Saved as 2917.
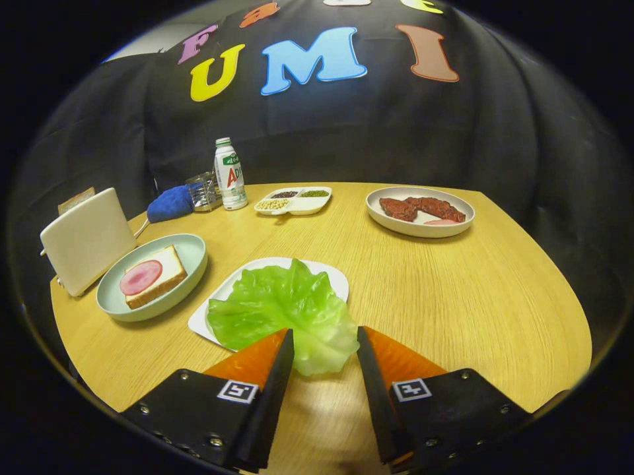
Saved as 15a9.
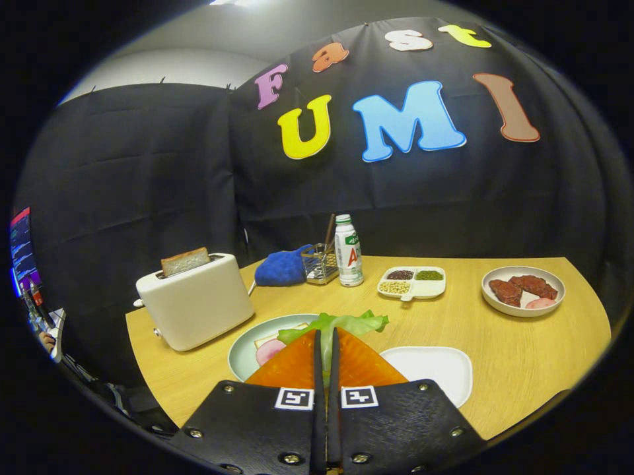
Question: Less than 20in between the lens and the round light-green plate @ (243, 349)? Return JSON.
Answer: {"value": true}

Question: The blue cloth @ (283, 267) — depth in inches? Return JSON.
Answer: {"value_in": 25}

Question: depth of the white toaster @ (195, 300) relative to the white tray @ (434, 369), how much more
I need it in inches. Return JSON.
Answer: {"value_in": 5}

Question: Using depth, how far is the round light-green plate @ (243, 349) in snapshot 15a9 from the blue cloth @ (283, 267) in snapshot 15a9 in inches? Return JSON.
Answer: {"value_in": 13}

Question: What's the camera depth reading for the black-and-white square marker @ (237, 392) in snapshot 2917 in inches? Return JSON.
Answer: {"value_in": 2}

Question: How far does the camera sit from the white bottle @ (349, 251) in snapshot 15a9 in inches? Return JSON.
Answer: {"value_in": 21}

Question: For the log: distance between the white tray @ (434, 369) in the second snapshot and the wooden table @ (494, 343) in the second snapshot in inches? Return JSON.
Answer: {"value_in": 5}

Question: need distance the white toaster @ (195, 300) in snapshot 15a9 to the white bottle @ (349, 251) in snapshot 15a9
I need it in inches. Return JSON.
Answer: {"value_in": 15}

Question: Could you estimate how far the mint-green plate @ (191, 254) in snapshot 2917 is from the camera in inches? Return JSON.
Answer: {"value_in": 12}

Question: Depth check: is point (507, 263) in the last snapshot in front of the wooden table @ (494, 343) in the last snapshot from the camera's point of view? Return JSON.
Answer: {"value": false}

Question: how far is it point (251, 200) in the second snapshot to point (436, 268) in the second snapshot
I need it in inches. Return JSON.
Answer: {"value_in": 39}

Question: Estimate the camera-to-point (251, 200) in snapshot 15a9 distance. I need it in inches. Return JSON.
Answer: {"value_in": 45}

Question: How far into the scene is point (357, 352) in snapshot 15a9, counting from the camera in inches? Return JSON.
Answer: {"value_in": 4}

